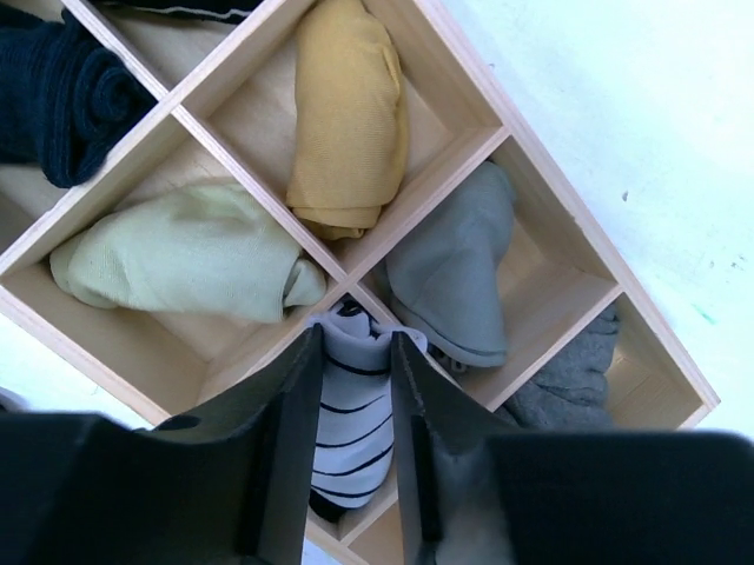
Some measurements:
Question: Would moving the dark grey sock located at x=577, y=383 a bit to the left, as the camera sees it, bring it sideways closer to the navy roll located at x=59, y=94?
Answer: Yes

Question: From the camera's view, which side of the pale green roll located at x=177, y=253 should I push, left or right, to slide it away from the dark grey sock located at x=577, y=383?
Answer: Right

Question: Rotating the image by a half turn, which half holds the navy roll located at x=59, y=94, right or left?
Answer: Right

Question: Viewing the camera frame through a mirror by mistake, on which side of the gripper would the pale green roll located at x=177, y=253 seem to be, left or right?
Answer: Right

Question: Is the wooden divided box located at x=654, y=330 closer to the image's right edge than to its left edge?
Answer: Yes

